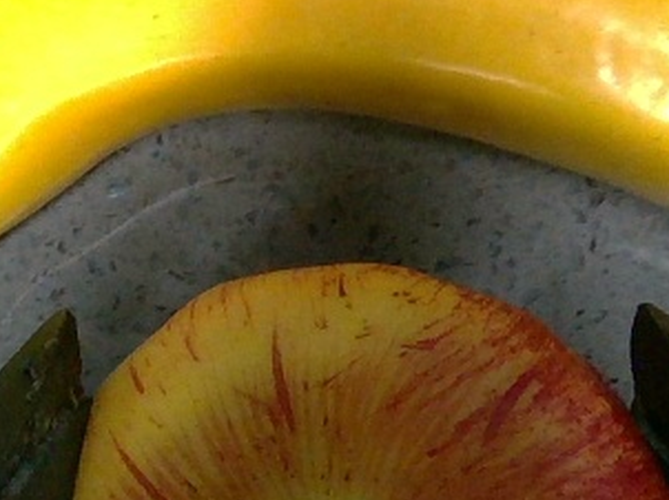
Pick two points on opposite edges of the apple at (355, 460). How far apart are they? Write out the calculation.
Actual size ≈ 5.1 cm
Edges: (83, 460), (654, 460)
Apparent size = 654 - 83 = 571 px
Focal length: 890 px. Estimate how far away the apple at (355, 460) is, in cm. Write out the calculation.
Distance from the camera = focal length × actual size / apparent size = 890 × 5.1 / 571 = 7.9 cm
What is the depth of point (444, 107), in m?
0.129
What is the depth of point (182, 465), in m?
0.078
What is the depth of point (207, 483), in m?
0.077
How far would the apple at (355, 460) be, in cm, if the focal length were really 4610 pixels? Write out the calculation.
Distance from the camera = focal length × actual size / apparent size = 4610 × 5.1 / 571 = 41.2 cm
